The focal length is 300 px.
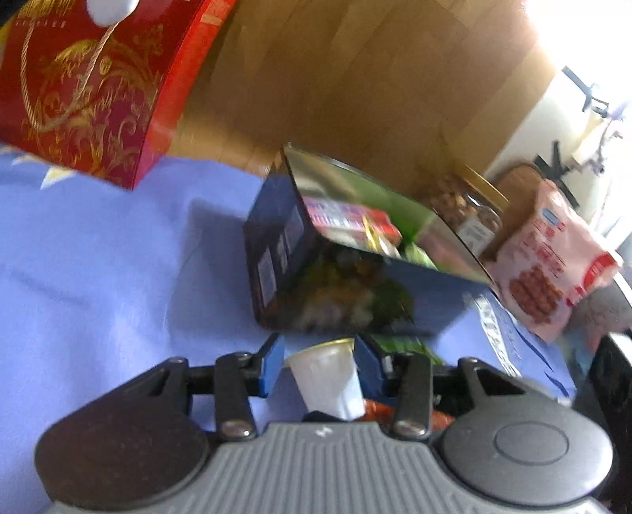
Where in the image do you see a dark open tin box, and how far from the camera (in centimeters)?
[284,253], 17.1 centimeters

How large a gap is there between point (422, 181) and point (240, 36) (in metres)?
0.312

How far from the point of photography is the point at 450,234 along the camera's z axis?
306 mm

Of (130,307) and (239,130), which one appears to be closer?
(130,307)

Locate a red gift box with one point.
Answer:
(87, 87)

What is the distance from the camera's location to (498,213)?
1.106 feet

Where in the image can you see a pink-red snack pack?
(348, 216)

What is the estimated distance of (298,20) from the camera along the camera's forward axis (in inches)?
8.93

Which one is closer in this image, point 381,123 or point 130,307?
point 130,307

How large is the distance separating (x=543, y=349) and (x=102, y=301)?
616mm

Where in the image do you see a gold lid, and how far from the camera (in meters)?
(328, 376), 0.146 meters

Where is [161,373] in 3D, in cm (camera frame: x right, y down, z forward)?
(-5.2, 3.2, 8.0)

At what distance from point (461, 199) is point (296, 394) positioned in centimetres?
30.1

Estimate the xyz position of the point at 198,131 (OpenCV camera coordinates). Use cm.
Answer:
(-14.7, -16.7, 29.8)

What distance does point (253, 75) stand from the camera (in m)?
0.270

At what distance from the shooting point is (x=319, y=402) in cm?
14.4

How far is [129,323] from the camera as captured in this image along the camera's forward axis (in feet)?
0.454

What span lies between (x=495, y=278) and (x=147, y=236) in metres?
0.532

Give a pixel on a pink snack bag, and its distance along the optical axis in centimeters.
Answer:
(553, 261), 38.5 centimeters

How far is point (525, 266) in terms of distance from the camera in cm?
42.4

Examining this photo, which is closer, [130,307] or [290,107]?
[130,307]

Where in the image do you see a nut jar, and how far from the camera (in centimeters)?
(470, 210), 33.0 centimeters

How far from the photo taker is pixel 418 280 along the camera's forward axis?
0.196 meters
